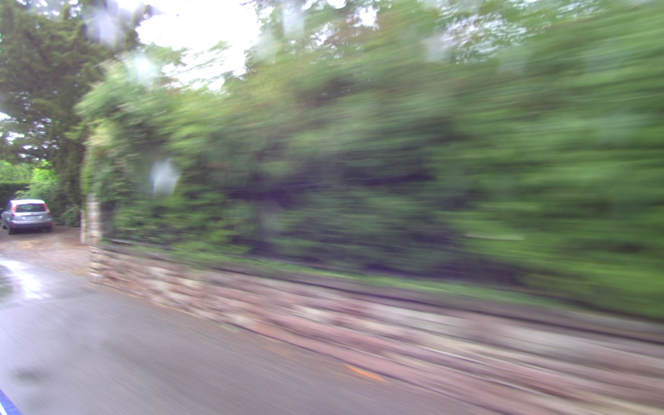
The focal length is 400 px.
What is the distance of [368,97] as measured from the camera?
3.43m

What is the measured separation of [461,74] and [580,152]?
884mm

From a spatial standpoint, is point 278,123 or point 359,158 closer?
point 359,158

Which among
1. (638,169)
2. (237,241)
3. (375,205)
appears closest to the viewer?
(638,169)

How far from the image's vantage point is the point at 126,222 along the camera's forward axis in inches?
257

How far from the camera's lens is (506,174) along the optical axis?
8.85 feet

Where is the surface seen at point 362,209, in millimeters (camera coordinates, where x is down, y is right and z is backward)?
(15, 261, -3460)

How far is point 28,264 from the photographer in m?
10.4

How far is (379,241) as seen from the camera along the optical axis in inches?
130

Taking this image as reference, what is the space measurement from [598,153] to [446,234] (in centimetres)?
109

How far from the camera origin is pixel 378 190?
131 inches

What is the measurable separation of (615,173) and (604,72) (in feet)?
2.93

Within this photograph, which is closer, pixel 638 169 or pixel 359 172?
pixel 638 169

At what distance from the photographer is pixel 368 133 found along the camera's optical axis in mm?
3216

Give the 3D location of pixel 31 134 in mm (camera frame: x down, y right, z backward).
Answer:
(-3380, -14391, -18092)

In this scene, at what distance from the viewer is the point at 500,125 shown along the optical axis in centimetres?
265

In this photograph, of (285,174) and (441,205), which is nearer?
(441,205)

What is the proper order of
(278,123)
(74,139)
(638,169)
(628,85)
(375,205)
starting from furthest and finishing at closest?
(74,139) → (278,123) → (375,205) → (628,85) → (638,169)

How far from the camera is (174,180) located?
17.4 feet

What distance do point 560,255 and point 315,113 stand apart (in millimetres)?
2223

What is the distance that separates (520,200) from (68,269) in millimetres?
10427

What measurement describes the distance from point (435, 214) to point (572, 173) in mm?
926

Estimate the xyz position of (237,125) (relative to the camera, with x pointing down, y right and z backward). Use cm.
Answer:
(-94, -112, -461)
